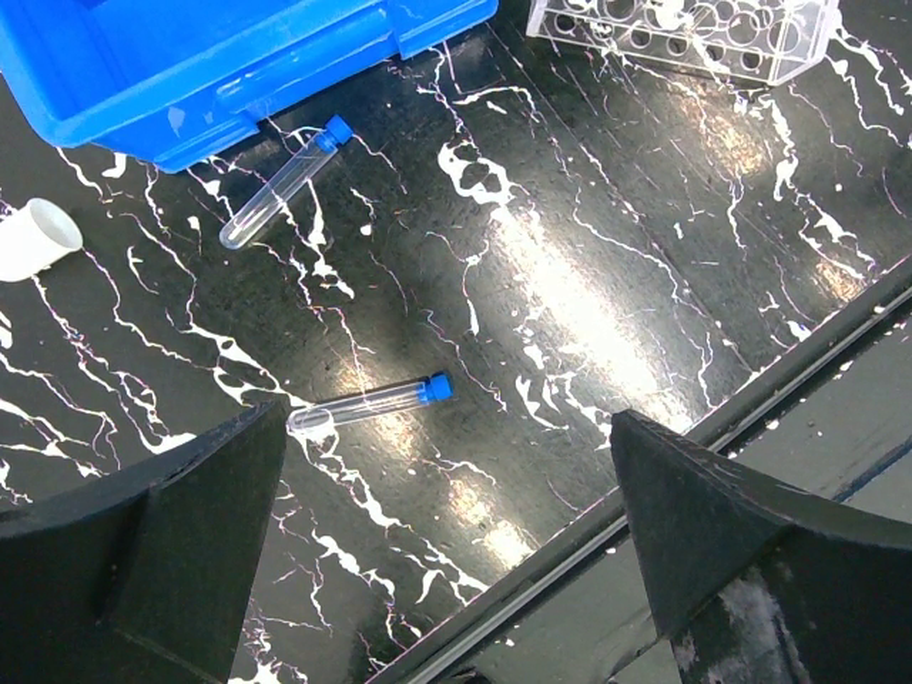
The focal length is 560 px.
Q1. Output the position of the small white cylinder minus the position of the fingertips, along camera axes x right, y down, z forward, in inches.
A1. (-7.9, -2.9, 4.6)

